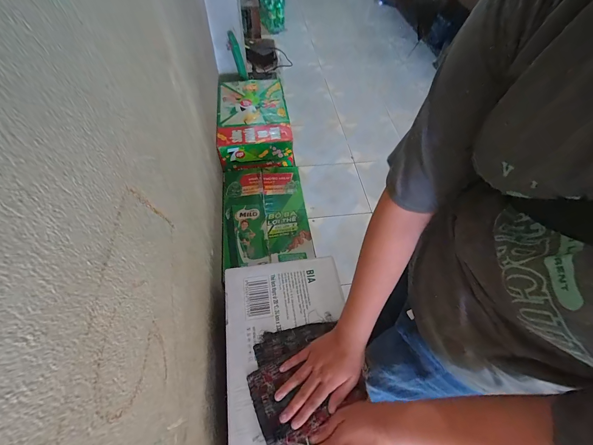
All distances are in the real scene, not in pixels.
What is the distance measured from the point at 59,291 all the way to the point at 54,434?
0.078 m

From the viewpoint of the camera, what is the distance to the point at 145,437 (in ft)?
0.794

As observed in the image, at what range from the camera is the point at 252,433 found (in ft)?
1.345

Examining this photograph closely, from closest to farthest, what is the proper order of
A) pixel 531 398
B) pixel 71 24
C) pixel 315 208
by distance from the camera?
pixel 71 24 < pixel 531 398 < pixel 315 208

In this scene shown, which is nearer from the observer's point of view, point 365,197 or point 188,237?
point 188,237

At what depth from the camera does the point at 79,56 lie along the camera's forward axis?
0.662 ft

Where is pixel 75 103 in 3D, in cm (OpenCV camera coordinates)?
(-16.1, -8.7, 19.1)

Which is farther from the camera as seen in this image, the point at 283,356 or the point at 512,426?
the point at 283,356

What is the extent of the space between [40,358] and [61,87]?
0.562ft

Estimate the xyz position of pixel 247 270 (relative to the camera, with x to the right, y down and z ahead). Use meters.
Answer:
(-0.102, 0.101, 0.551)

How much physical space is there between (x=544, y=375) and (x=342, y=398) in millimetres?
265

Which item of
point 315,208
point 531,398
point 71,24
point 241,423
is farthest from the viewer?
point 315,208

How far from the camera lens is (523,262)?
22.3cm

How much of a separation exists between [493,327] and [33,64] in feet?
1.549

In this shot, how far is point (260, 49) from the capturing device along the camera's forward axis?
1.290 meters

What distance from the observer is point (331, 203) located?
4.937 ft

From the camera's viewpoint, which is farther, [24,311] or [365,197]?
[365,197]

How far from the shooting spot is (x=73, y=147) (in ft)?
0.604

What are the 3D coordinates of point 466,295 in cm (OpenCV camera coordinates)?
(22.0, 9.5, 33.9)

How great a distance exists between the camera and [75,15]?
0.201 m

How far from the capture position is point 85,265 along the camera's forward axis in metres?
0.185

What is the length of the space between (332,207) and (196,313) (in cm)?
113.2

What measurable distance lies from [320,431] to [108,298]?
37.5 centimetres
